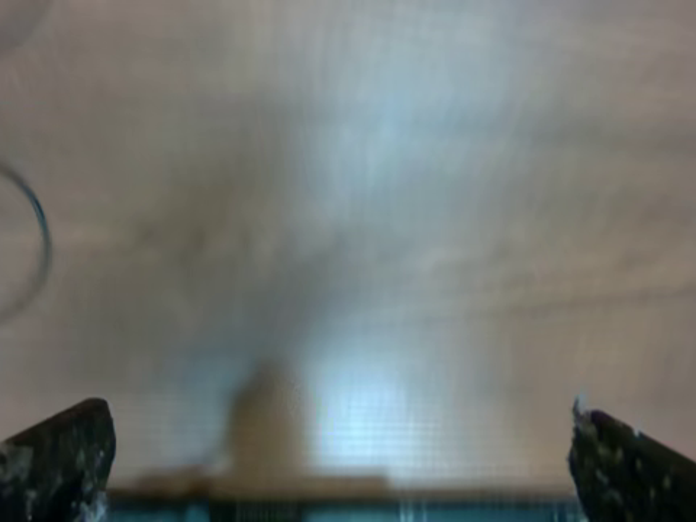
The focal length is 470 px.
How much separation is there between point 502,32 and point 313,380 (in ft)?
0.941

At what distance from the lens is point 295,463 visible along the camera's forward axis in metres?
0.361

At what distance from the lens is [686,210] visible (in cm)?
36.5

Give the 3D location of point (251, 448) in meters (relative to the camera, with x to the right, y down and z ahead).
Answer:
(-0.073, 0.142, 0.356)

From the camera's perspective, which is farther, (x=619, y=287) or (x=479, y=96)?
(x=619, y=287)

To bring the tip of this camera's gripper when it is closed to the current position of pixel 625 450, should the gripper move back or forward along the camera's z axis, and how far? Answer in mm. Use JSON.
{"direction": "back", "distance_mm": 18}

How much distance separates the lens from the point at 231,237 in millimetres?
333

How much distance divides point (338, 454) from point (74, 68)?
0.331 m

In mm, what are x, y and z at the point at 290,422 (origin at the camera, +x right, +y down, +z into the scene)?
(-43, 122, 356)

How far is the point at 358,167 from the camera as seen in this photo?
33.5cm

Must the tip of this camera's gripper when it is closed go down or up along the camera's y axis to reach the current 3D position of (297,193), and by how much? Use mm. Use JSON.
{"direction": "up", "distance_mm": 82}

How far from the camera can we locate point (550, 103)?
1.125ft

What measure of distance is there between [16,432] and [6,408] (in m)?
0.020

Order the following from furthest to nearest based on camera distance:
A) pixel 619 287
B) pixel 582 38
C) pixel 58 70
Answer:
pixel 619 287 → pixel 582 38 → pixel 58 70

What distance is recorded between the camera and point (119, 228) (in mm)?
325

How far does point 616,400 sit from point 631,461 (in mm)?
361

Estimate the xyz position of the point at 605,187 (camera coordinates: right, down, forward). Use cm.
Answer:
(19.6, -5.6, 35.6)

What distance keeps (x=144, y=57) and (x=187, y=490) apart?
31.4 centimetres

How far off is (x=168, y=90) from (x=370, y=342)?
0.227 meters

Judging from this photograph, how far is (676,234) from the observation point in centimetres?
36.7

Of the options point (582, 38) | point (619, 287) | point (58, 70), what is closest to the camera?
point (58, 70)

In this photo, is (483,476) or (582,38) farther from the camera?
(483,476)

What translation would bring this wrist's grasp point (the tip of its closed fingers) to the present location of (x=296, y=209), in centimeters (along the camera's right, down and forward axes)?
(-3.6, -7.0, 24.0)

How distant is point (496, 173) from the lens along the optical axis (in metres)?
0.346

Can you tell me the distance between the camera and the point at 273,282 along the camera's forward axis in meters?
0.340

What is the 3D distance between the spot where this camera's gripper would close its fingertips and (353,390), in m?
0.270

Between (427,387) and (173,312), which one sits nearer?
(173,312)
